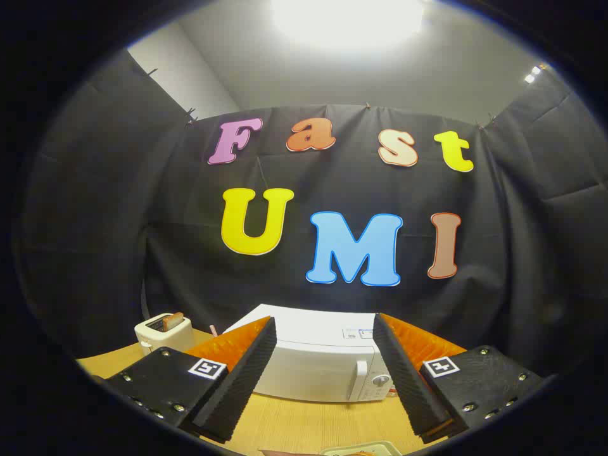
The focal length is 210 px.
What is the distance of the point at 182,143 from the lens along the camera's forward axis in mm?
975

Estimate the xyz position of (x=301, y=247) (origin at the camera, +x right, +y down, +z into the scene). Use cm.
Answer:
(-0.9, 8.0, 75.0)

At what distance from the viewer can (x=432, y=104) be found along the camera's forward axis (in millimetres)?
1438

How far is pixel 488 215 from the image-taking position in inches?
24.97

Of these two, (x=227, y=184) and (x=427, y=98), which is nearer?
(x=227, y=184)

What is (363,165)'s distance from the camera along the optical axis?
0.78m

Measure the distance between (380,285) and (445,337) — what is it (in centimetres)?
42.5

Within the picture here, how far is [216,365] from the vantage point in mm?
70

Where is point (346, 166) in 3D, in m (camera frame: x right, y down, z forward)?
(0.165, -0.289, 0.795)

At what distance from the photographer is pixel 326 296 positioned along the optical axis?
0.70 metres

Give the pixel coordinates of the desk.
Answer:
[295,424]

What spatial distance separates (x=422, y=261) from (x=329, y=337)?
0.48m

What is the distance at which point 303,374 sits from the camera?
1.146 feet

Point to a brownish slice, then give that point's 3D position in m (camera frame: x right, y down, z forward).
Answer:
(173,320), at (-0.417, 0.315, 0.486)

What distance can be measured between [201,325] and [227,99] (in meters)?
2.41

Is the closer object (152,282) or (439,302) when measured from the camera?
(439,302)

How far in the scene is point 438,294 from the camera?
0.64m

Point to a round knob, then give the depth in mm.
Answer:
[381, 380], 307 mm

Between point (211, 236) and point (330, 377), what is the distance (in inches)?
28.86
